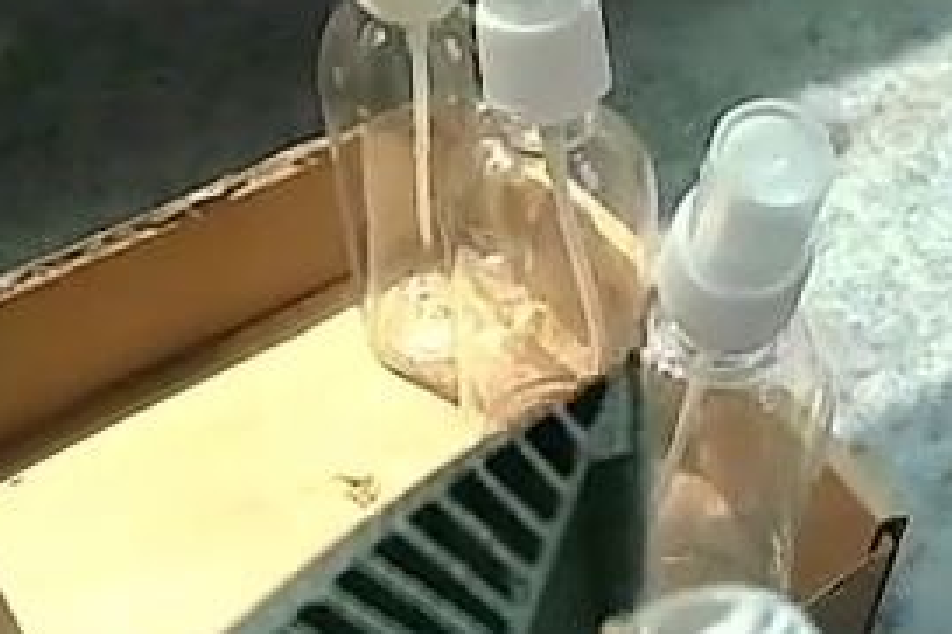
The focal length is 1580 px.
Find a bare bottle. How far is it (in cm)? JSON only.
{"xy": [740, 380], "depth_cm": 25.1}
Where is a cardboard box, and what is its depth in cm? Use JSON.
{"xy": [103, 450], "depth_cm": 34.7}
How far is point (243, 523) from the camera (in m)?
0.336
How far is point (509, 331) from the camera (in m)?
0.337
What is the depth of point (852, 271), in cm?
39.6
